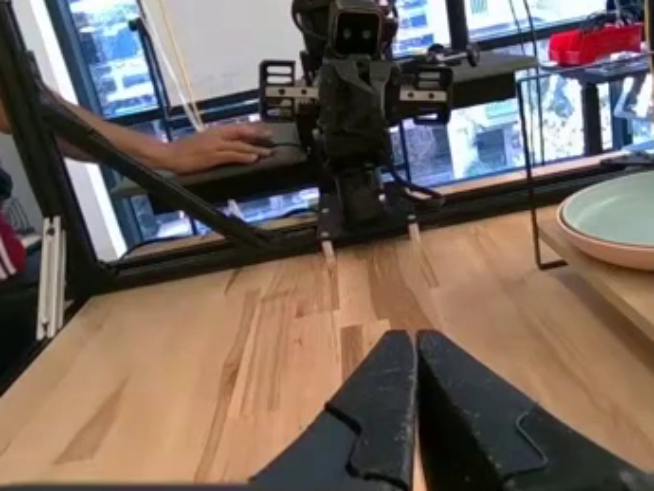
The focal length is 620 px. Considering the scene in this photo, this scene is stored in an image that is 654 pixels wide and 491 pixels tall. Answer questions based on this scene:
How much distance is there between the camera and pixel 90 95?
352.6cm

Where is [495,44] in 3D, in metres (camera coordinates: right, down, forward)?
(0.965, -1.147, 3.478)

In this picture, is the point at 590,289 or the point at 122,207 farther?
the point at 122,207

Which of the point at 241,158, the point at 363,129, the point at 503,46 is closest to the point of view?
the point at 363,129

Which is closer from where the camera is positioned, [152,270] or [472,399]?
[472,399]

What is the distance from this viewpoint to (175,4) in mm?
3004

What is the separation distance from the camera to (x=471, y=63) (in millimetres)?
1070

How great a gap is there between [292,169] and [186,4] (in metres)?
2.299

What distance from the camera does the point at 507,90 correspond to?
1030 mm

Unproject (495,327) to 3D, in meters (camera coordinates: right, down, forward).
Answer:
(0.138, 0.066, 0.496)

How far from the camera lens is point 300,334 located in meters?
0.555

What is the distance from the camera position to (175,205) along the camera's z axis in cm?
74.7

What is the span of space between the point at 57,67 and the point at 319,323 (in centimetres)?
331.6

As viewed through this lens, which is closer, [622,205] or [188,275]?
[622,205]

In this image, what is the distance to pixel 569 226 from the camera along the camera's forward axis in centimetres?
46.5

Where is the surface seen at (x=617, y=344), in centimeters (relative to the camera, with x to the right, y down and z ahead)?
(21.0, 7.1, 43.4)

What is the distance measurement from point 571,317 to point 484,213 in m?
0.283

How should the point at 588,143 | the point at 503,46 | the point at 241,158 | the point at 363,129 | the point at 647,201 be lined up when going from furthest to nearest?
the point at 503,46, the point at 588,143, the point at 241,158, the point at 363,129, the point at 647,201

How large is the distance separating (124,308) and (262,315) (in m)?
0.191

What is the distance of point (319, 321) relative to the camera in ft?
1.878

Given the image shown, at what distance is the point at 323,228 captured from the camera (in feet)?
2.491

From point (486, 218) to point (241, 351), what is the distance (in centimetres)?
35.2

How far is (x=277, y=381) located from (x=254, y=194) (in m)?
0.614
